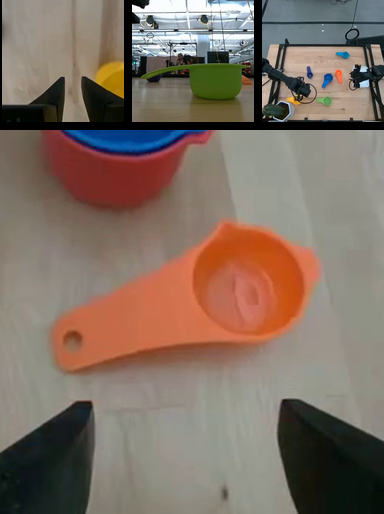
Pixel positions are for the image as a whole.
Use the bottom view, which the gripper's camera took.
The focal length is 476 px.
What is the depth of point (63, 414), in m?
0.10
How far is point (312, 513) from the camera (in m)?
0.09
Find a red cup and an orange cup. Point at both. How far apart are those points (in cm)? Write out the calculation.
Red cup: pixel (113, 180), depth ≈ 23.8 cm
Orange cup: pixel (197, 304), depth ≈ 22.9 cm
Gap across the image ≈ 7.5 cm
Depth gap = 23.8 - 22.9 = 0.9 cm
Straight-line distance = √(gap across the image² + depth gap²) = √(7.5² + 0.9²) = 7.6 cm
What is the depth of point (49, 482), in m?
0.07
